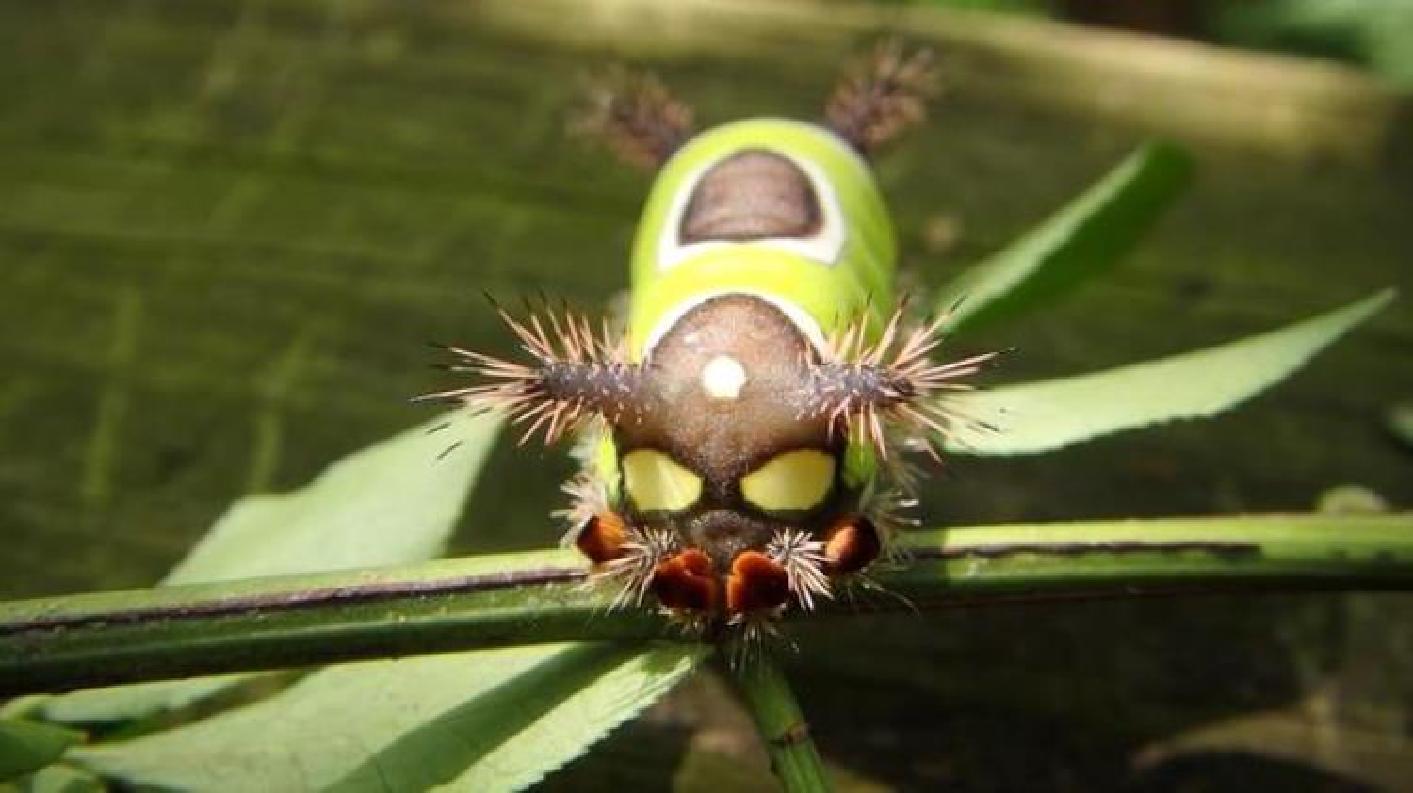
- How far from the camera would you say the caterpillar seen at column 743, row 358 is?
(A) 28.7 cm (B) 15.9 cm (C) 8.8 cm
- C
